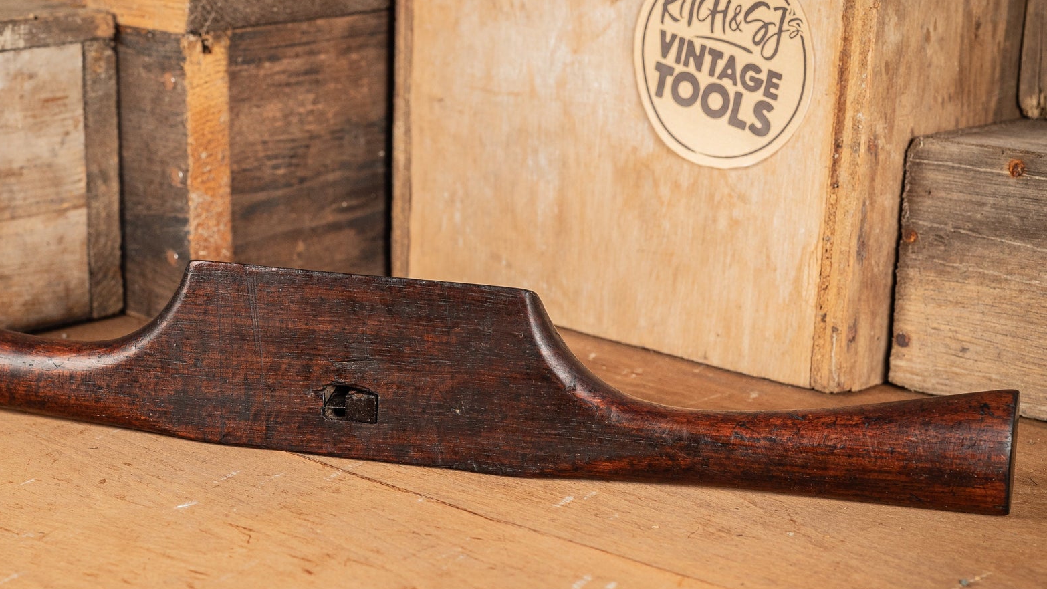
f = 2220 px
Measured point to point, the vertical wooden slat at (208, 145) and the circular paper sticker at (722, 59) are 183mm apart.
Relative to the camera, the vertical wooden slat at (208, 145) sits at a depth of 779mm.
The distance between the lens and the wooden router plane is 651mm.
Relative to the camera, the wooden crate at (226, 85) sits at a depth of 779mm.
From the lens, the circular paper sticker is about 723mm away.
